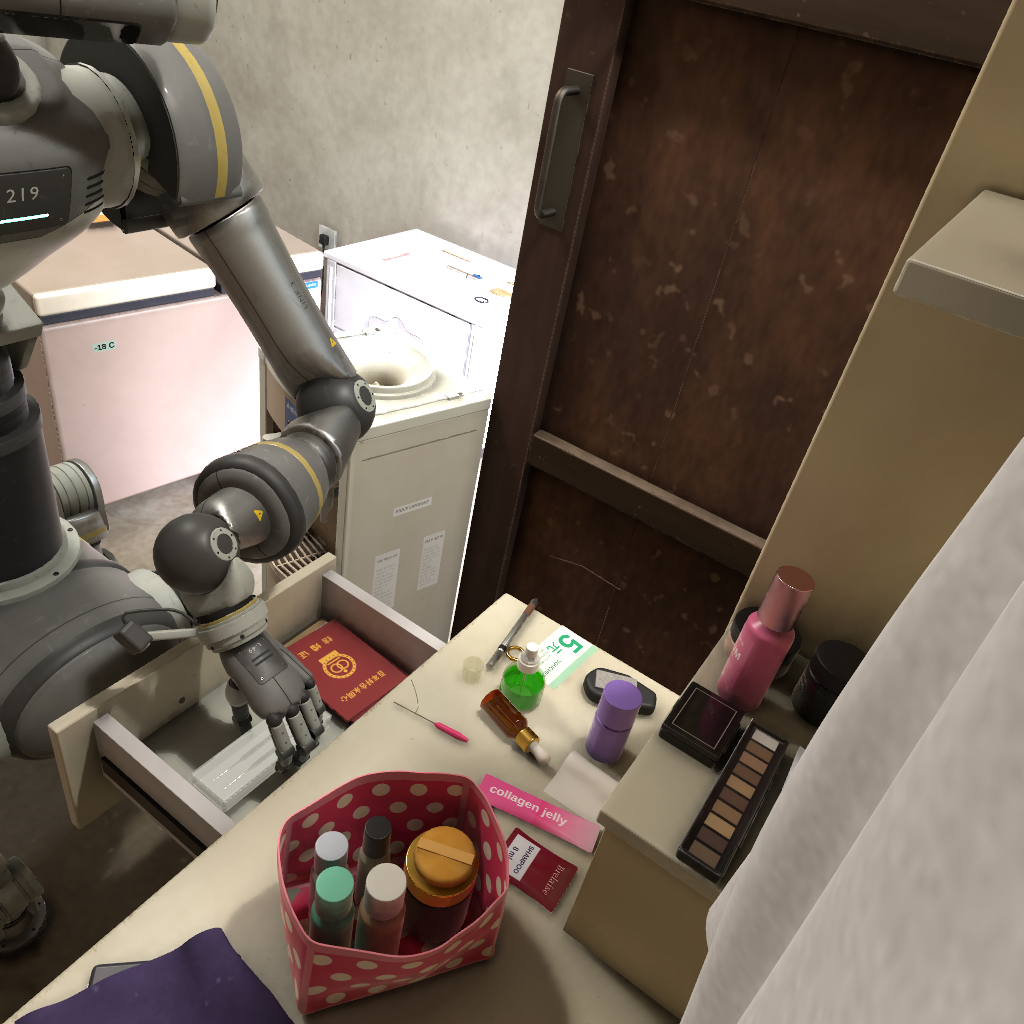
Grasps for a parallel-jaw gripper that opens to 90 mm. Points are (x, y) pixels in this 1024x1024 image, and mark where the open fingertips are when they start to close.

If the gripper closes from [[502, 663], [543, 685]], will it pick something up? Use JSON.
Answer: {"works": true}

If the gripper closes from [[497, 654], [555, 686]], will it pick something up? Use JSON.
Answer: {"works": true}

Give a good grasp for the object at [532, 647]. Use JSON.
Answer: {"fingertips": [[504, 664], [548, 676]]}

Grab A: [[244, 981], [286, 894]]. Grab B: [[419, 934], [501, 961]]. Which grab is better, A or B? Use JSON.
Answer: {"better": "B", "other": "slips"}

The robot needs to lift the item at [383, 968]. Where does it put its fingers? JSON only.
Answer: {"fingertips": [[393, 1000], [395, 951]]}

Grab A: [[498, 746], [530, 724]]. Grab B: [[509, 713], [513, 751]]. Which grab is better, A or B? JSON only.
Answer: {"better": "A", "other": "finger_hits_object"}

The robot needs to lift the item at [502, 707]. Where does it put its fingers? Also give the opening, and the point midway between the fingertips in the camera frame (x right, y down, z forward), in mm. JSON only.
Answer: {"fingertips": [[497, 745], [532, 725]], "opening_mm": 43, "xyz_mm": [3, 206, 744]}

